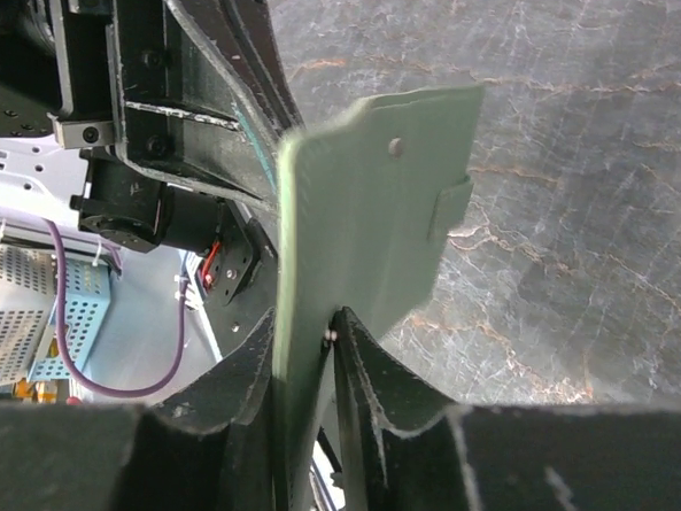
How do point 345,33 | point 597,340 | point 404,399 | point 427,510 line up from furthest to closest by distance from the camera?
point 345,33 > point 597,340 > point 404,399 > point 427,510

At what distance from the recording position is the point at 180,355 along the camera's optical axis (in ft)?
1.635

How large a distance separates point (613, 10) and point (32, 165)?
42.5cm

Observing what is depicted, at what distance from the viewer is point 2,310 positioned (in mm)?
715

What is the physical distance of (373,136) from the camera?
127mm

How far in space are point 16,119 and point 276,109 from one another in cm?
19.4

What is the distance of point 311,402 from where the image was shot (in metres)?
0.125

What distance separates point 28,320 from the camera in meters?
0.753

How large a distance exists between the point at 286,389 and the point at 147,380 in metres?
0.576

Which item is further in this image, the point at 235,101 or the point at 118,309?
the point at 118,309

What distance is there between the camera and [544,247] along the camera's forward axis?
0.254 meters

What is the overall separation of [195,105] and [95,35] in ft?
0.162

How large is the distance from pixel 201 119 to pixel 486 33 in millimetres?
223

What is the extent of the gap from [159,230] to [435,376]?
0.312 m

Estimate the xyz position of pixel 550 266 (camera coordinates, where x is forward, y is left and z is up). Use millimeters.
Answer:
(249, -103, -6)

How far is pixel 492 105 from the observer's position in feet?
0.976

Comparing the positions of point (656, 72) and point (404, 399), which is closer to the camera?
point (404, 399)

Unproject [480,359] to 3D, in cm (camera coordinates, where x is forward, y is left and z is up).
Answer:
(26.7, -7.4, -5.6)

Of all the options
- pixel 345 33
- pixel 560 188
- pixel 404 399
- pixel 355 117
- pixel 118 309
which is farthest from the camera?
pixel 118 309

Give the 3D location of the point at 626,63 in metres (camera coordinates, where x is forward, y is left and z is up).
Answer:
(0.242, -0.135, 0.091)

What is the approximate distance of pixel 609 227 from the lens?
0.231 m

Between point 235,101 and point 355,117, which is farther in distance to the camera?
point 235,101

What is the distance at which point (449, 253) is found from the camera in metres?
0.298
